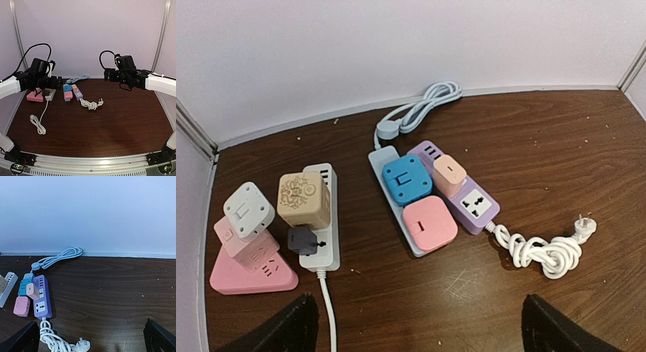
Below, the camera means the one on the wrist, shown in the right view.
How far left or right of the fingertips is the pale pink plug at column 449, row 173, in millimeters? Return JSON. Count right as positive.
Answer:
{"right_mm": 37}
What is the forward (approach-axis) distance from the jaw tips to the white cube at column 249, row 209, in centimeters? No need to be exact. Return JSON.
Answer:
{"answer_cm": 14}
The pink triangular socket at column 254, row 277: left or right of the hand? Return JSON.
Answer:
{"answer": "left"}
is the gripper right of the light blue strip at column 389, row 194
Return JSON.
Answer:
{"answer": true}
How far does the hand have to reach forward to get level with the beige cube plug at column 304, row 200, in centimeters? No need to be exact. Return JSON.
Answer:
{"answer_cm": 17}
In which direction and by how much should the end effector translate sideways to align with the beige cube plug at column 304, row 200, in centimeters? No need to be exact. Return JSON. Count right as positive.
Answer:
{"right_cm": -13}
